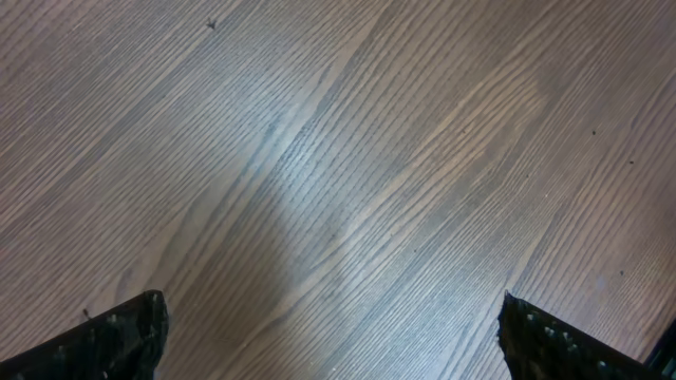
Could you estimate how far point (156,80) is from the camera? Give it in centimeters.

30.1 cm

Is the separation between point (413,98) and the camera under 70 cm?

Yes

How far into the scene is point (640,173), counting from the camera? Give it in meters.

0.394 m

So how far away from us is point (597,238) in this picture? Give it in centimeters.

38.4 cm

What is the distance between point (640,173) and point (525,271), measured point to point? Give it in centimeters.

18.6 cm

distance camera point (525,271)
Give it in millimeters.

367 mm

